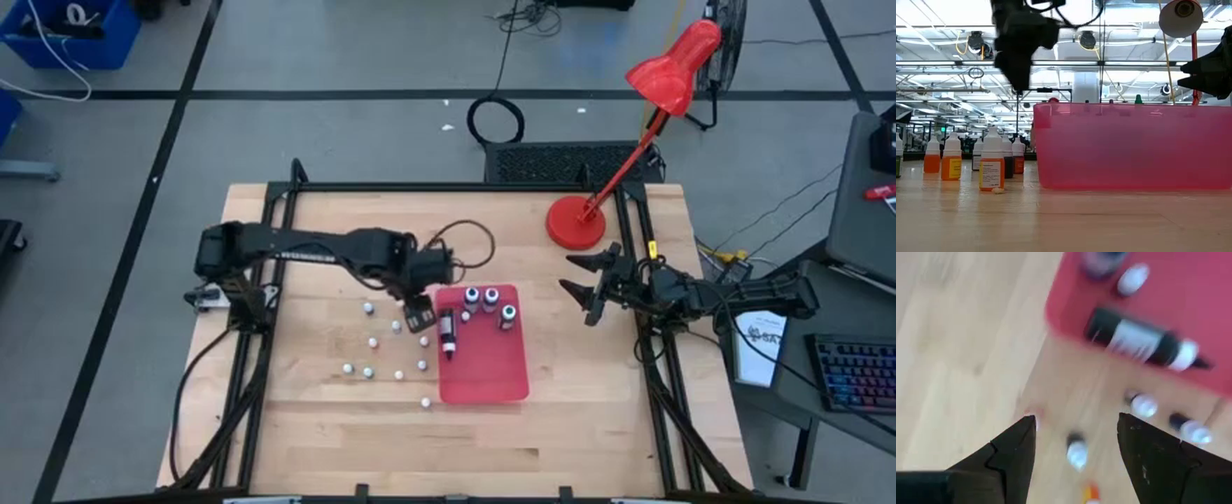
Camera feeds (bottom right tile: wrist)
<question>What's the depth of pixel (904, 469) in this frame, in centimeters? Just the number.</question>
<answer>24.5</answer>
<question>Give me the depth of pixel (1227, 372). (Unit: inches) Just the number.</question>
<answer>9.2</answer>
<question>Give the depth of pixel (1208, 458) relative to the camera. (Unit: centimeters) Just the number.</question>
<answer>6.5</answer>
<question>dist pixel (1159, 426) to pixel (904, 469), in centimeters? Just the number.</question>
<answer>28.5</answer>
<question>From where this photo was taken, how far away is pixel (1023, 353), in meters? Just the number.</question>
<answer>0.229</answer>
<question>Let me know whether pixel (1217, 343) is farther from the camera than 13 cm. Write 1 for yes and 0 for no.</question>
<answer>1</answer>
